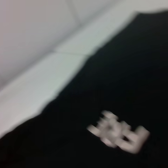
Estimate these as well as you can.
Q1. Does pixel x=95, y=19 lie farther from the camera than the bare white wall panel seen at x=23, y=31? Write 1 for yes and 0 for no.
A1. 1

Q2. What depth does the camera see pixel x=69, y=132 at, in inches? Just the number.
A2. 16.8

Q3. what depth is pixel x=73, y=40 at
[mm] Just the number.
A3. 914

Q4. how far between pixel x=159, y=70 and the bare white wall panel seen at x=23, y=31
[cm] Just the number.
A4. 55.0

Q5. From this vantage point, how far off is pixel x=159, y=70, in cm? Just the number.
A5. 46.6

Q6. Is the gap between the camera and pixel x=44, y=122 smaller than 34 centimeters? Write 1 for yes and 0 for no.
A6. 0

